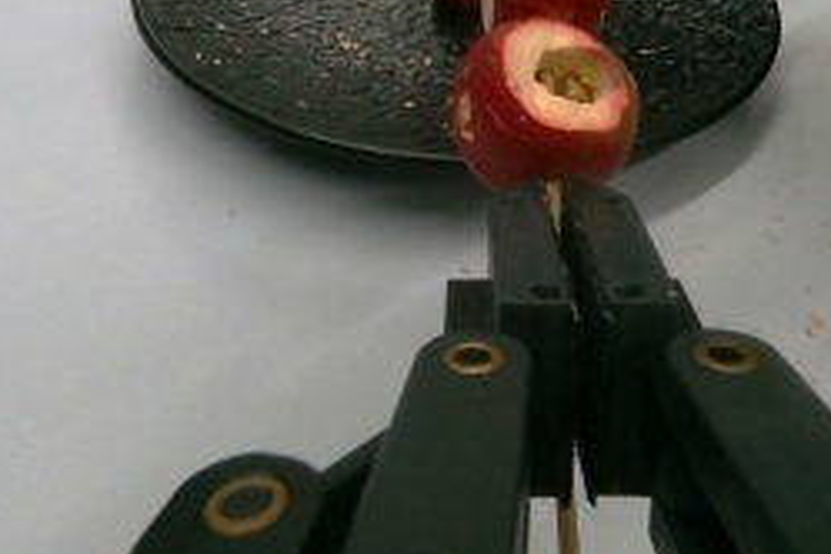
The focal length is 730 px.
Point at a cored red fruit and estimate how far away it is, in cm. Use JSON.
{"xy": [542, 115], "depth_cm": 11.0}
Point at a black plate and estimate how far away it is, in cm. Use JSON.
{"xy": [292, 25], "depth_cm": 22.9}
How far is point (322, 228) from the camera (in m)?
0.184
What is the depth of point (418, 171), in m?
0.201
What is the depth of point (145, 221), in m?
0.181
